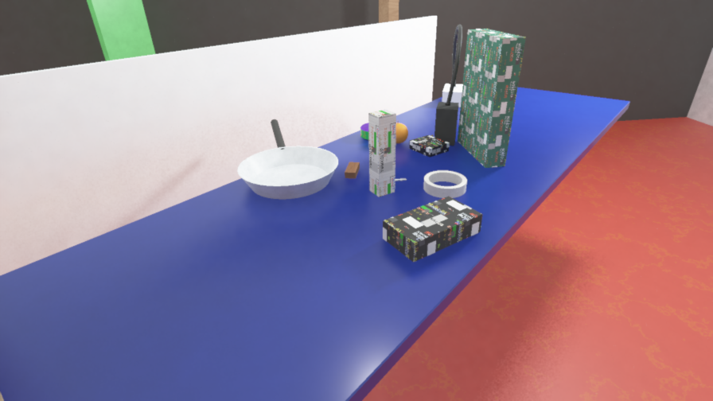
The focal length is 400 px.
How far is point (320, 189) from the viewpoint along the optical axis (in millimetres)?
927

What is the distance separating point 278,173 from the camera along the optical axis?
39.88 inches

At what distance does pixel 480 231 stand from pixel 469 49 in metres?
0.54

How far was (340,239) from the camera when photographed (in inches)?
29.46

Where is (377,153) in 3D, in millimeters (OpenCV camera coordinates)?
(45, -101, 844)

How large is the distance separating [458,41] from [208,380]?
3.243 ft

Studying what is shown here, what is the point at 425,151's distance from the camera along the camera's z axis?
1.09m

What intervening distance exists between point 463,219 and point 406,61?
4.200 feet

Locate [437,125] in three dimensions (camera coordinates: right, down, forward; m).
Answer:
(0.231, -0.215, 1.137)

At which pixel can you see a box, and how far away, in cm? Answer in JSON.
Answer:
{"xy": [489, 94], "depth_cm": 95.0}

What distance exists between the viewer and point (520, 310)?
5.134ft

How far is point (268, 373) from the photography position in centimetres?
49.2

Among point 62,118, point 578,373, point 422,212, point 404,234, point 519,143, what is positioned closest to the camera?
point 404,234

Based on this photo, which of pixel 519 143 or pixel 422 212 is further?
pixel 519 143

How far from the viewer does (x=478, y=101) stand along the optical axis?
1.01m

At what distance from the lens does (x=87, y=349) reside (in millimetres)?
534

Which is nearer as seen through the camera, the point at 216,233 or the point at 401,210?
the point at 216,233

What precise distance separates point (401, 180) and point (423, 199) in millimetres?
102
